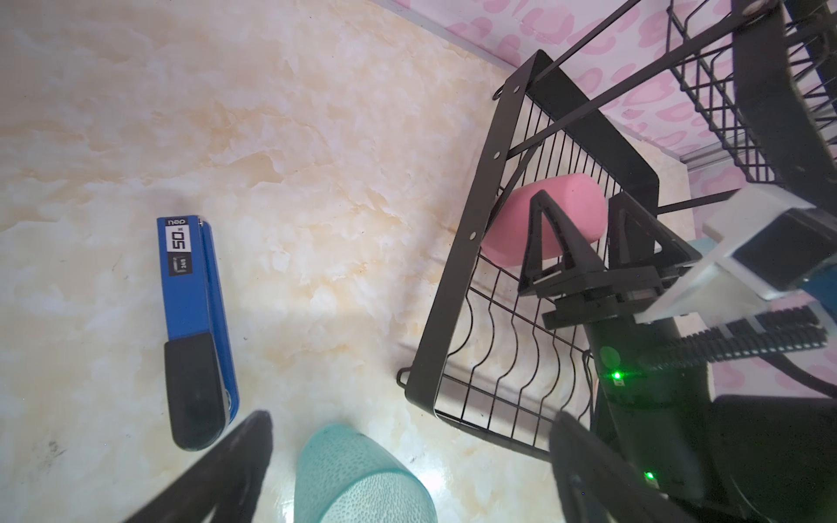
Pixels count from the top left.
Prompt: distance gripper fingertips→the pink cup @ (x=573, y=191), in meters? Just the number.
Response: 0.238

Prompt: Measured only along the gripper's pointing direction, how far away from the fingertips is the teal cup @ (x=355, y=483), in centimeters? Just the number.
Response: 3.0

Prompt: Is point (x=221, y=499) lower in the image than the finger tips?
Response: yes

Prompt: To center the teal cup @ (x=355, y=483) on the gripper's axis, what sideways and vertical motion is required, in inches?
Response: left: 1.0, then down: 3.3

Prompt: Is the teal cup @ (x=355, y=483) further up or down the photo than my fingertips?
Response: down

